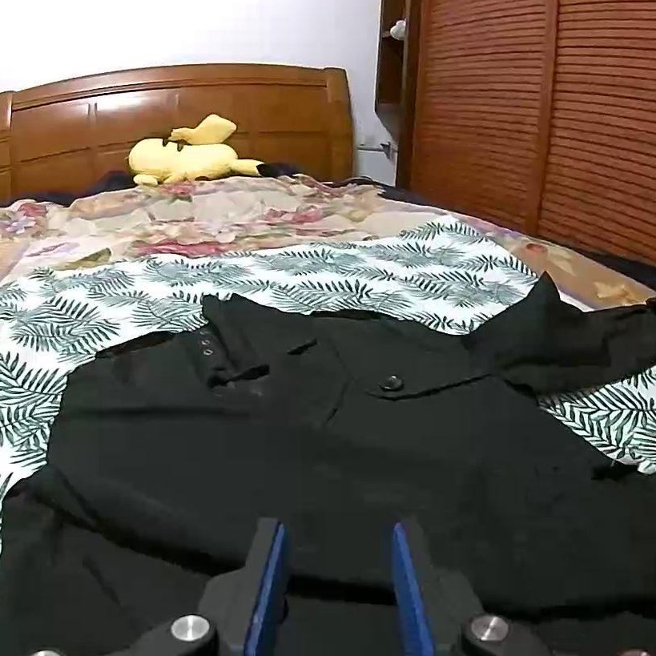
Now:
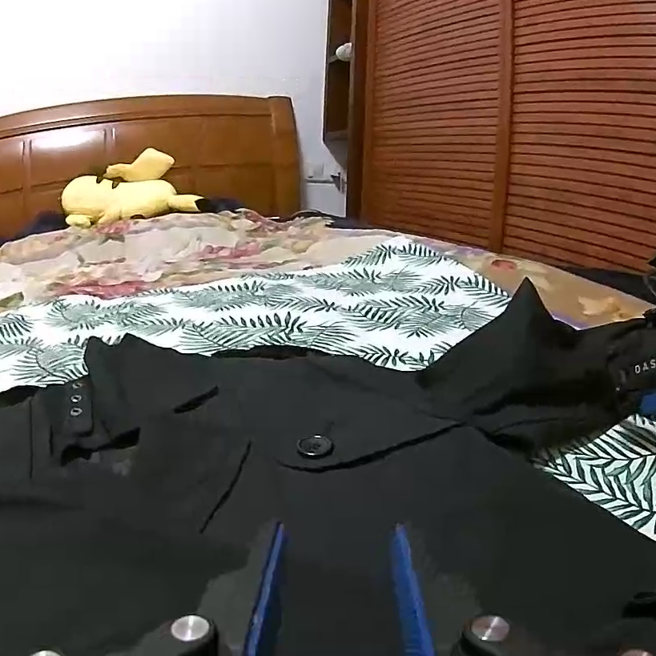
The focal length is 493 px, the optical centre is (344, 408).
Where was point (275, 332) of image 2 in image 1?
[348, 296]
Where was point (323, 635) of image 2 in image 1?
[405, 489]
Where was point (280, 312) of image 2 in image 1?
[350, 280]
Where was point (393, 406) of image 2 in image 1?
[444, 361]
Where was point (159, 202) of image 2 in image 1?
[222, 165]
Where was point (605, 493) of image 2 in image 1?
[587, 431]
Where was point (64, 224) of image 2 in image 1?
[132, 183]
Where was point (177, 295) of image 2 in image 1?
[257, 258]
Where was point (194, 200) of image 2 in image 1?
[255, 165]
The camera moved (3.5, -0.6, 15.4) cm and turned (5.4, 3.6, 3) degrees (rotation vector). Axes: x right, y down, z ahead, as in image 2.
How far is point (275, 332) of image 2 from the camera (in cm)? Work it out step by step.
In image 1: (348, 296)
Lens distortion: small
Corrected for the turn = (348, 296) rotated by (-5.4, -3.6, -3) degrees = (313, 345)
Parallax in x = 313 - 275 = 38 px
Pixels from centre = 313 - 344 = -31 px
Depth = (focal length · move right - pixels from centre · move ahead) / parallax = (493 · 3.5 - (-31) · 15.4) / 38 = (1725.5 - (-477.4)) / 38 = 2202.9 / 38 = 58.0 cm
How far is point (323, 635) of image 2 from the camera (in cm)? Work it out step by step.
In image 1: (405, 489)
Lens distortion: too large to triangulate
Estimated depth ≈ 19.0 cm
